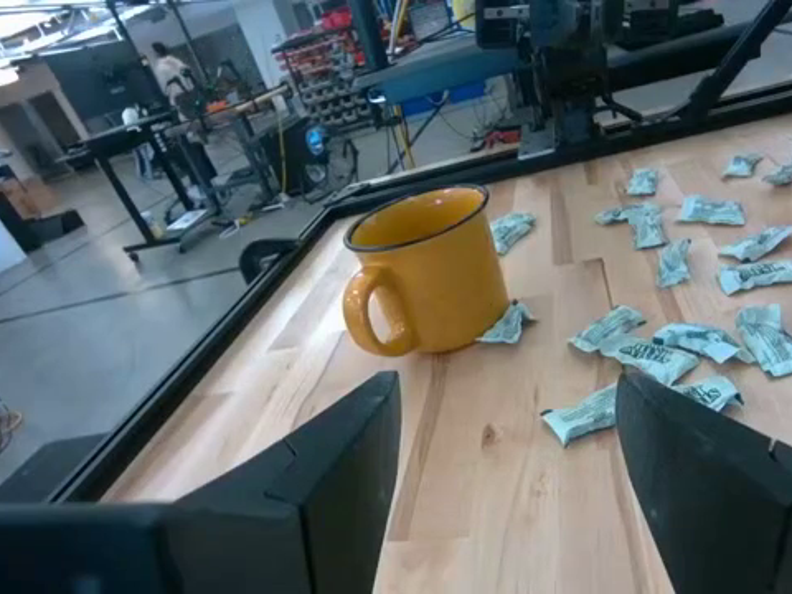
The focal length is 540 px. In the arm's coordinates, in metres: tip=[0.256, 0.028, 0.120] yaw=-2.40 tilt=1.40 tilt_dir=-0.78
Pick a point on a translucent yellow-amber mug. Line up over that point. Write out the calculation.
Translucent yellow-amber mug: pixel (418, 264)
Spot straight below the gripper: below the image
Offset right in the image ≈ -0.055 m
Offset up in the image ≈ 0.208 m
Image right, in the arm's axes = (cos(yaw), sin(yaw)) = (cos(-2.40), sin(-2.40)) = (-0.737, -0.675)
Image up, in the arm's axes = (-sin(yaw), cos(yaw)) = (0.675, -0.737)
Move = offset right × image right + offset up × image up = -0.055 × (-0.737, -0.675) + 0.208 × (0.675, -0.737) = (0.181, -0.116) m
New position = tip + move = (0.256, 0.028) + (0.181, -0.116) = (0.437, -0.088) m
Distance to move = √(0.181² + (-0.116)²) = 0.215 m
Lined up to begin with (within 0.02 m)? 0.215 ≥ 0.02, so no
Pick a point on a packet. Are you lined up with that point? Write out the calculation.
Packet: pixel (784, 357)
Spot straight below the gripper: below the image
Offset right in the image ≈ 0.111 m
Offset up in the image ≈ 0.111 m
Image right, in the arm's axes = (cos(yaw), sin(yaw)) = (cos(-2.40), sin(-2.40)) = (-0.737, -0.675)
Image up, in the arm's axes = (-sin(yaw), cos(yaw)) = (0.675, -0.737)
Move = offset right × image right + offset up × image up = 0.111 × (-0.737, -0.675) + 0.111 × (0.675, -0.737) = (-0.007, -0.157) m
New position = tip + move = (0.256, 0.028) + (-0.007, -0.157) = (0.249, -0.129) m
Distance to move = √((-0.007)² + (-0.157)²) = 0.157 m
Lined up (within 0.02 m)? 0.157 ≥ 0.02, so no
